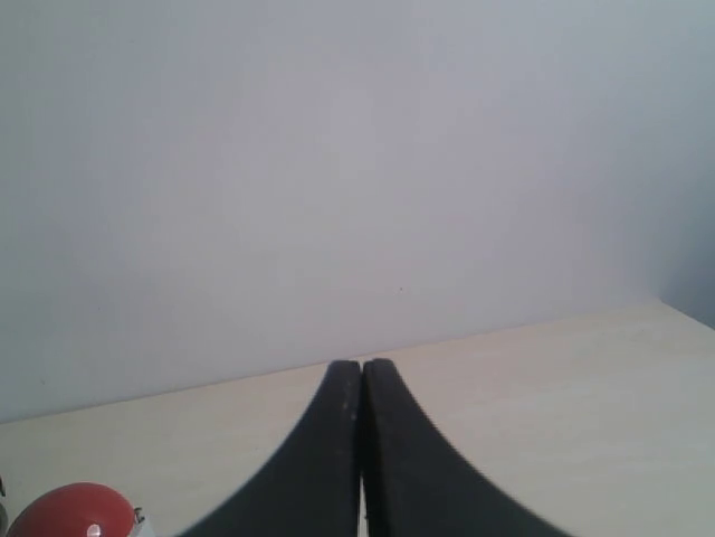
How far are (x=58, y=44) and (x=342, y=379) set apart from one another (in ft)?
1.875

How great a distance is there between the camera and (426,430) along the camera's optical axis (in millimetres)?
87

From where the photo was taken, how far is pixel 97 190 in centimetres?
60.0

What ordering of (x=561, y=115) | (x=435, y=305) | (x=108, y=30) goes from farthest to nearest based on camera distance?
1. (x=435, y=305)
2. (x=561, y=115)
3. (x=108, y=30)

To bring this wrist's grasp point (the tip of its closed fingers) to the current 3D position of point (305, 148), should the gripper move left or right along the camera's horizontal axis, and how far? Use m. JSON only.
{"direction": "left", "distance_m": 0.056}

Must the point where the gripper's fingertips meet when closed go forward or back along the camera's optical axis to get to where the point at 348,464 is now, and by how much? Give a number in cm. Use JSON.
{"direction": "back", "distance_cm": 4.3}

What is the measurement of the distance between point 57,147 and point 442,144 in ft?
1.344

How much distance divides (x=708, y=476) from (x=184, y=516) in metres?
0.414

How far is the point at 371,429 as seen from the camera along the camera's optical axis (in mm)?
92

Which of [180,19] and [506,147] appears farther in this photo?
[506,147]

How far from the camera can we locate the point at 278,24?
55.3cm

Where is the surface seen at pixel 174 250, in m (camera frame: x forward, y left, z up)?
(0.630, 0.206, -0.002)

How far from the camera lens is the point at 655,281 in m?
0.694

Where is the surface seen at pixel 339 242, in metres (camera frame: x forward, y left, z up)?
(0.643, 0.020, 0.007)

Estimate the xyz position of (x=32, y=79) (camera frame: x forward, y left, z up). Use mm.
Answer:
(554, 322, 167)

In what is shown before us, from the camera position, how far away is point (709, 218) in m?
0.670

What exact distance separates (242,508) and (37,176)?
62.5 cm

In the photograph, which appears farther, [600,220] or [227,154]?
[600,220]

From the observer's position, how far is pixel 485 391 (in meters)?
0.575

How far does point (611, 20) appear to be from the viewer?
58.1cm

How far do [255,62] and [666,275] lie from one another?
55.3 centimetres

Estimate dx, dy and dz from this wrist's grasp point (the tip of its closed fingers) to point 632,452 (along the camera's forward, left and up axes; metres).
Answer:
(0.330, -0.223, -0.132)

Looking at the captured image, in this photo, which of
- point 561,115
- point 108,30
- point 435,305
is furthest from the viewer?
point 435,305

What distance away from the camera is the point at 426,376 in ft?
2.040

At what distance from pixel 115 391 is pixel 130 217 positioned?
0.227 m

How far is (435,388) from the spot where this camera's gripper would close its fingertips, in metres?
0.497

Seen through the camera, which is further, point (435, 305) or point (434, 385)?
point (435, 305)
